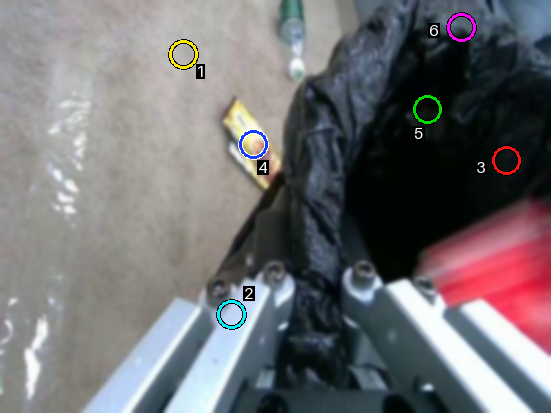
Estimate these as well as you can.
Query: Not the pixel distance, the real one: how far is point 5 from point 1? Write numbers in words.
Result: Forty-two centimetres
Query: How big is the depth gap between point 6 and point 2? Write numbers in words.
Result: Seven centimetres
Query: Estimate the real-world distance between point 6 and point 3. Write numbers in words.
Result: Eight centimetres
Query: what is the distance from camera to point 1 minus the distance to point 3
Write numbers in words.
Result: Twenty-nine centimetres
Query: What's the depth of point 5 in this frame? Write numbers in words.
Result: Eighteen centimetres
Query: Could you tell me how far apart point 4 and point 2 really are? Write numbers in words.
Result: Forty-three centimetres
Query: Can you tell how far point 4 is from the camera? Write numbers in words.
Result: Forty-nine centimetres
